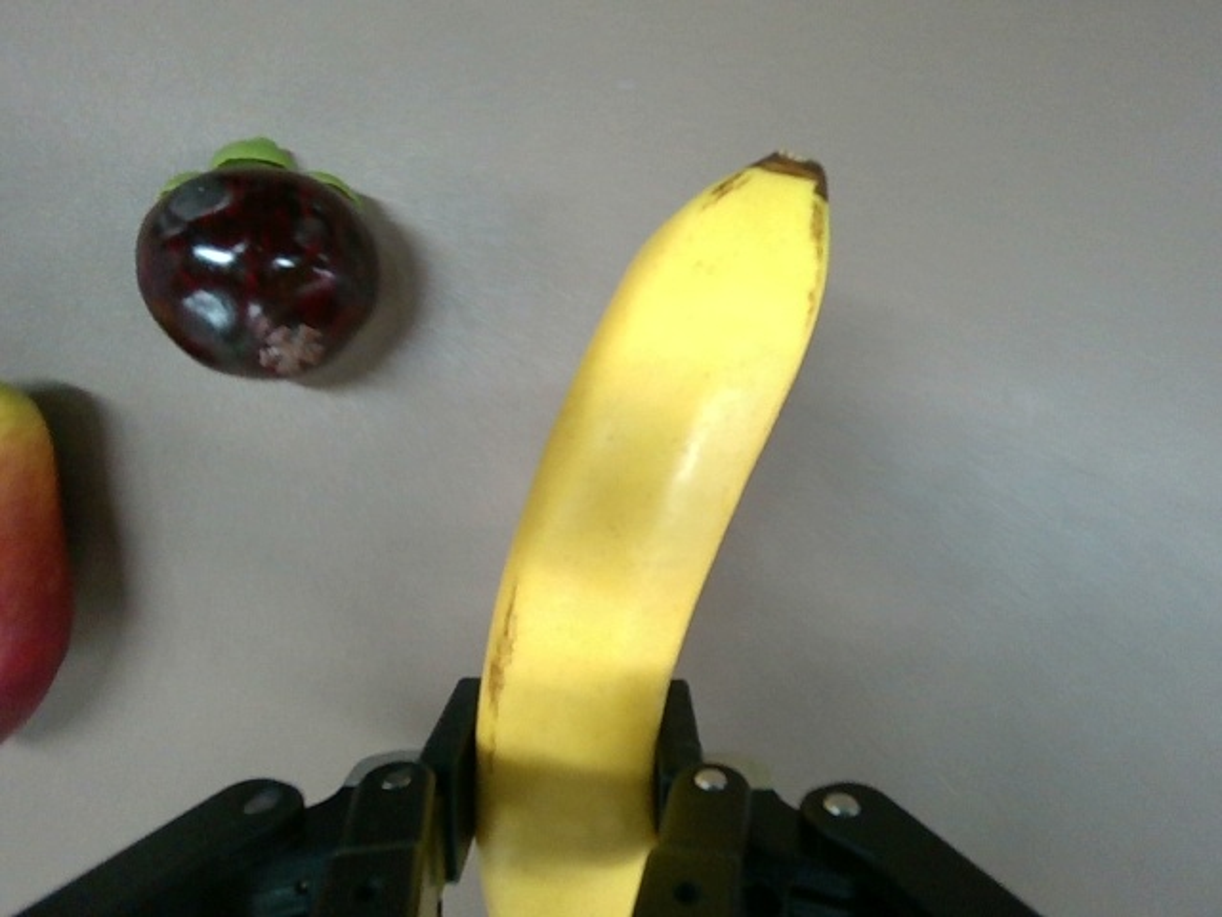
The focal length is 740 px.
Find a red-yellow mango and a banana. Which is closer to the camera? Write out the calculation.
Red-yellow mango: pixel (21, 574), depth ~ 21.1 cm
Banana: pixel (659, 438), depth ~ 11.4 cm
Compare the depths: 11.4 < 21.1
Answer: banana
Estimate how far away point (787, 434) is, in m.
0.242
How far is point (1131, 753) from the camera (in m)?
0.256
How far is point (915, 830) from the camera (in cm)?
10.4
